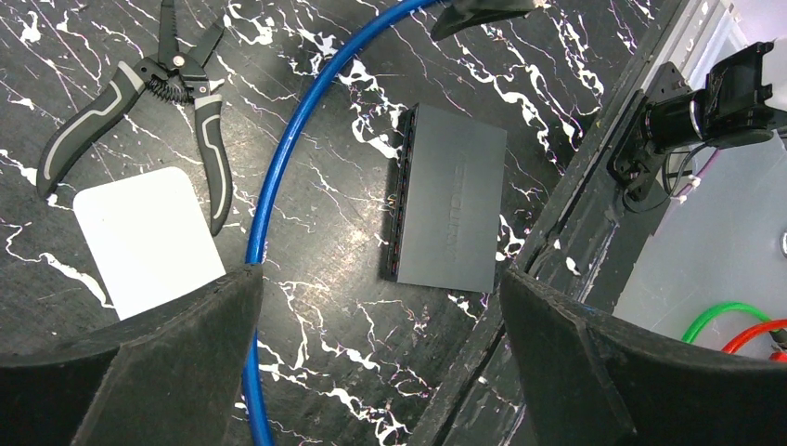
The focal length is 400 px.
Left of the end effector or right of it, where's the pliers at pixel (171, 64)? Answer in JSON. -> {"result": "left"}
What's the fingertip-to-target distance if the target is the black box at pixel (446, 214) (inches)? Answer in JSON. -> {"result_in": 8.6}
How much farther forward along the gripper's axis is the white card at pixel (140, 217) than the fingertips (inches)? Answer in JSON. -> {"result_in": 3.6}
How much lateral travel brings the tool tip in line with the white card at pixel (140, 217) (inches)? Answer in JSON. Positive means right. -> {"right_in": -6.3}
